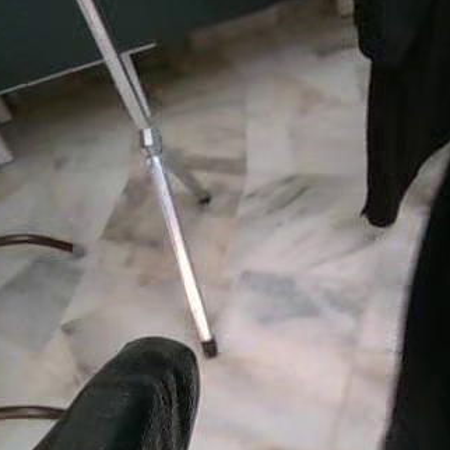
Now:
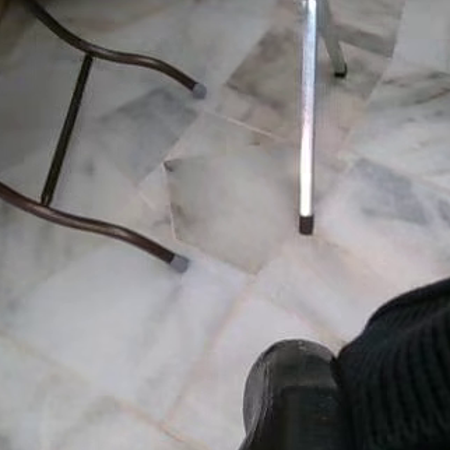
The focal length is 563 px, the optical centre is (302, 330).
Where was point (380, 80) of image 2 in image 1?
[242, 196]
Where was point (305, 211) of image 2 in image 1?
[205, 336]
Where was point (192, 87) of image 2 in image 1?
[70, 249]
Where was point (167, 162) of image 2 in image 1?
[63, 326]
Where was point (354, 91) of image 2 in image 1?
[221, 212]
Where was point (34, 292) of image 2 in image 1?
out of view
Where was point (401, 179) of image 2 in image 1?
[285, 280]
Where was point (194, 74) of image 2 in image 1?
[70, 236]
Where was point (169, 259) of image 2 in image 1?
hidden
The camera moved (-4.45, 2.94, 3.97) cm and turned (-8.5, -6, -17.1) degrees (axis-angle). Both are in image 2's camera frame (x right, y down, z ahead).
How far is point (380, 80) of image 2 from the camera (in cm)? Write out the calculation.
In image 1: (242, 196)
Lens distortion: small
Without the rotation = (242, 196) rotated by (8.5, 6, 17.1) degrees = (356, 102)
Shift in x = 356 - 380 = -24 px
Pixels from centre = 356 - 302 = 54 px
Depth = (focal length · move right - pixels from centre · move ahead) / shift = (563 · (-4.45) - 54 · 3.97) / (-24) = (-2505.35 - 214.38) / (-24) = -2719.73 / (-24) = 113.3 cm
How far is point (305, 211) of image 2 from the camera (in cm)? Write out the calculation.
In image 1: (205, 336)
Lens distortion: small
Without the rotation = (205, 336) rotated by (8.5, 6, 17.1) degrees = (278, 233)
Shift in x = 278 - 305 = -27 px
Pixels from centre = 278 - 302 = -24 px
Depth = (focal length · move right - pixels from centre · move ahead) / shift = (563 · (-4.45) - (-24) · 3.97) / (-27) = (-2505.35 - (-95.28)) / (-27) = -2410.07 / (-27) = 89.3 cm
